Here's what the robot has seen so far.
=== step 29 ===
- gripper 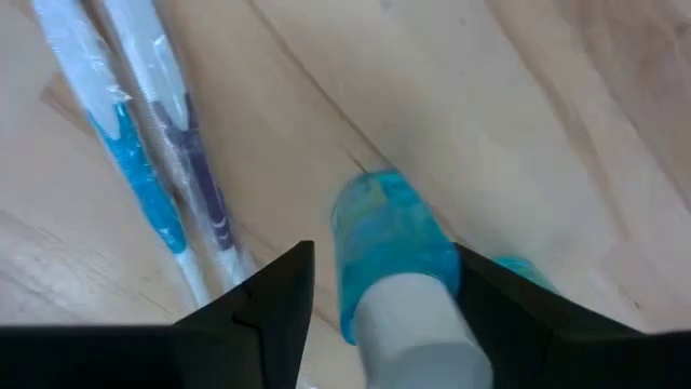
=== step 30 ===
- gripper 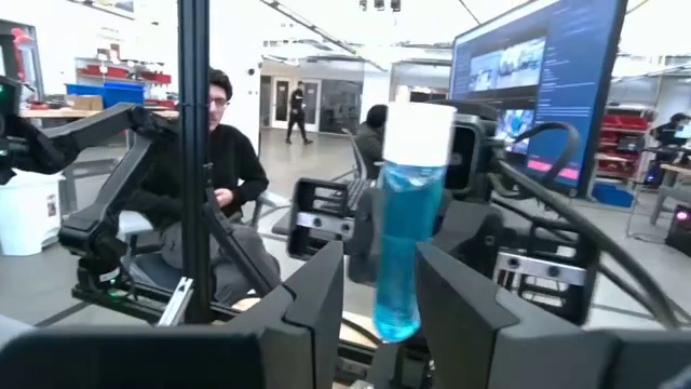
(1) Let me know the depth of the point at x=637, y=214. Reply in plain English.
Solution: It's 479.2 cm away.
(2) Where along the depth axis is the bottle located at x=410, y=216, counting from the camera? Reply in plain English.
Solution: Roughly 12.1 cm.
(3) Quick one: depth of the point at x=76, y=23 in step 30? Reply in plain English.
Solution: 416.3 cm or so.
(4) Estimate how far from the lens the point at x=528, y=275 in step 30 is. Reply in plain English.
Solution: Maybe 19.3 cm.
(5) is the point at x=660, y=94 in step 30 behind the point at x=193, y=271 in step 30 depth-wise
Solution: Yes
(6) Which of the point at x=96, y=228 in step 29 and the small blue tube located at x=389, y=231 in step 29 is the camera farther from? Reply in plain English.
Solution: That would be the point at x=96, y=228 in step 29.
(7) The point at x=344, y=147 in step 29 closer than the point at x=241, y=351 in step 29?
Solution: No
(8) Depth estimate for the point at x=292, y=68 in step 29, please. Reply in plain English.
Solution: It's roughly 12.4 cm from the lens.
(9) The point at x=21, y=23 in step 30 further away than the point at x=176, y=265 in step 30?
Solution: Yes
